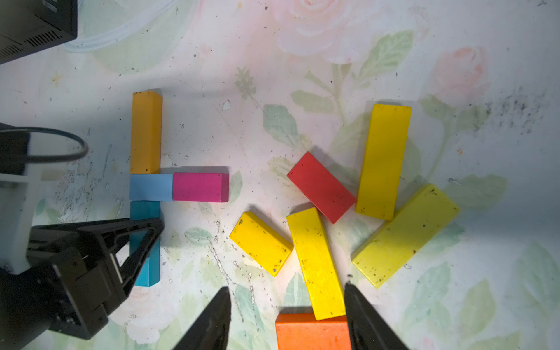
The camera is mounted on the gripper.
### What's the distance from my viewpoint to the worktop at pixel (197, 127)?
23 cm.

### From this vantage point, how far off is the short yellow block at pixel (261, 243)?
19 cm.

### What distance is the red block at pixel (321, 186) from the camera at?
18 cm.

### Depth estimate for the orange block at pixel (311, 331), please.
18 cm.

